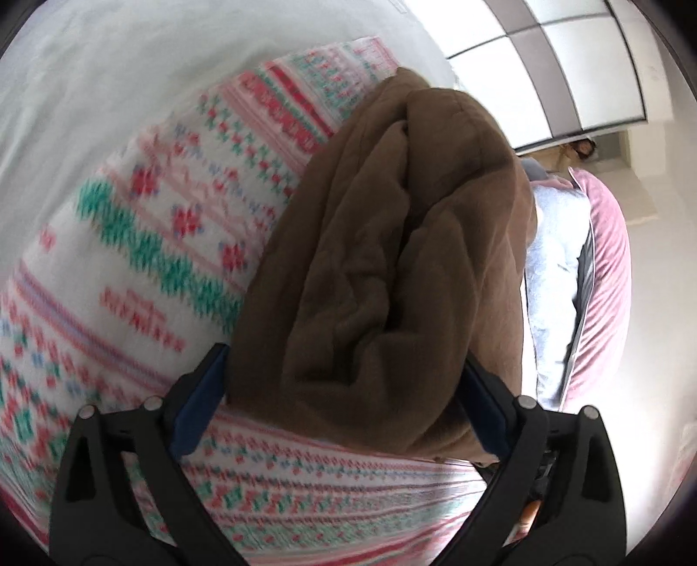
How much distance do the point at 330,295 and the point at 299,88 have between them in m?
0.16

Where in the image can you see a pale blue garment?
(553,279)

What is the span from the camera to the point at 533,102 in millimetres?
1216

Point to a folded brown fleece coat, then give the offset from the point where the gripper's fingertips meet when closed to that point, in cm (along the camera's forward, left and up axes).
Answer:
(384, 270), offset (-3.4, -1.7, 3.8)

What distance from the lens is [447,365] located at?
0.08 m

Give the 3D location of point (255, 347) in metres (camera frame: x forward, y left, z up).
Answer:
(0.103, 0.033, -0.028)

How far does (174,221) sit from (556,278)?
25.57 inches

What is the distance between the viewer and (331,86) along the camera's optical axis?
0.19 m

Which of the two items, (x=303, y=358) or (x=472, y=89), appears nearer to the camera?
(x=303, y=358)

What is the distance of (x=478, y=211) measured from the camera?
9.3 centimetres

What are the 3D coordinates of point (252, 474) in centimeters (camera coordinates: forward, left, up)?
(10.7, 4.3, -10.0)

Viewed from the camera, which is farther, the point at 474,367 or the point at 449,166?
the point at 449,166

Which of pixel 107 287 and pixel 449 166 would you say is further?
pixel 449 166

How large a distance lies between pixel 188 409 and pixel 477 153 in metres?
0.16

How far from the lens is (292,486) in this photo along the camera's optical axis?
122 millimetres

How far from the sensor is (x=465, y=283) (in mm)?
87

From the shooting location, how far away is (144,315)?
0.09 m

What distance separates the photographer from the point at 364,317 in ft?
0.29

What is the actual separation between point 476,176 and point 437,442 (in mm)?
116
